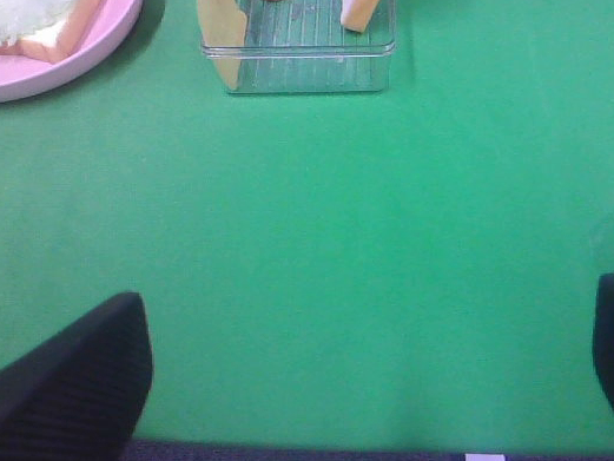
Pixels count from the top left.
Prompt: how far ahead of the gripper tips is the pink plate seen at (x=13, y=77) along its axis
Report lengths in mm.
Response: 339

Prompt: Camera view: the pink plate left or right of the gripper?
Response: left

